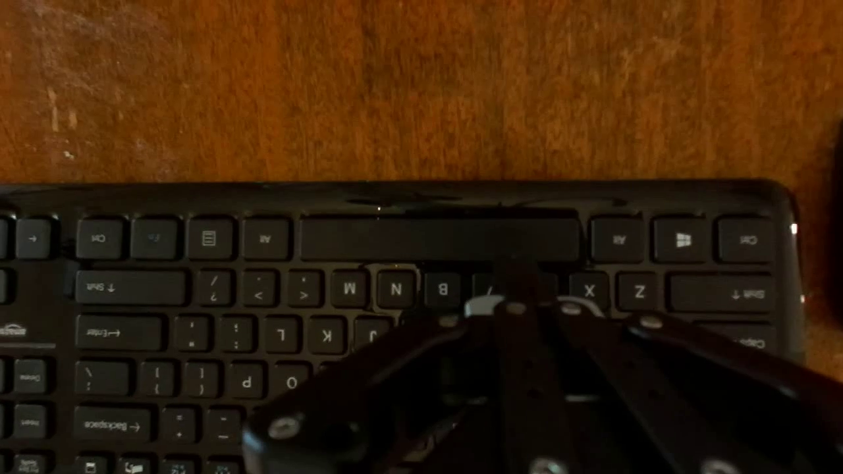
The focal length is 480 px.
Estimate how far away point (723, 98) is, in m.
0.197
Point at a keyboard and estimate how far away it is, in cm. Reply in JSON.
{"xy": [191, 291], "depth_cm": 20.3}
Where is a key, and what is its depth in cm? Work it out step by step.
Location: (107, 287)
Endpoints: (76, 287), (185, 288)
Apparent span = √((185 − 76)² + (288 − 287)²) = 109 px
Actual span ≈ 4.7 cm
Depth = focal length × actual span / apparent span = 480 × 4.7 / 109 = 20.7 cm
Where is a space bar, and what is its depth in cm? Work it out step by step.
Location: (387, 239)
Endpoints: (301, 239), (579, 239)
Apparent span = 579 − 301 = 278 px
Actual span ≈ 11.0 cm
Depth = focal length × actual span / apparent span = 480 × 11.0 / 278 = 19.0 cm
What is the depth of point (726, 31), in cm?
19.5
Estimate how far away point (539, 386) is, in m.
0.090
